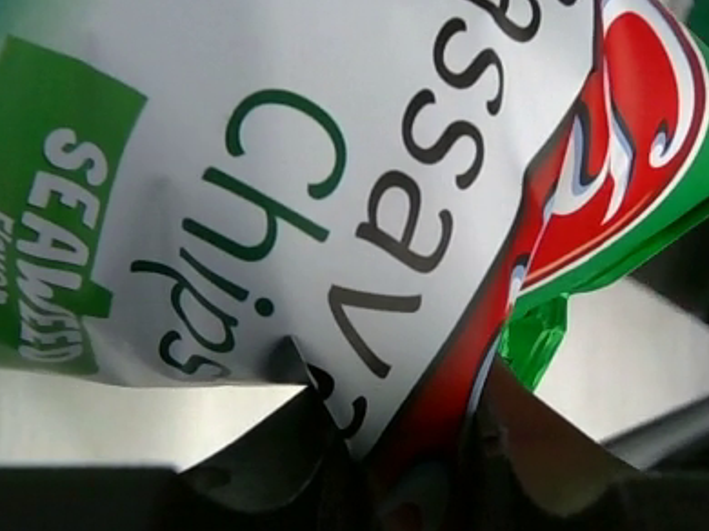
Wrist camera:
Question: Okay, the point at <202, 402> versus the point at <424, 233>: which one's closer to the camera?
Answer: The point at <424, 233> is closer to the camera.

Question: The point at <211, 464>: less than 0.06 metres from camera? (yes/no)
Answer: No

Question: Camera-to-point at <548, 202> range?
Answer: That's 0.105 metres.

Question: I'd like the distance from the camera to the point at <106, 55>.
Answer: About 0.084 metres.

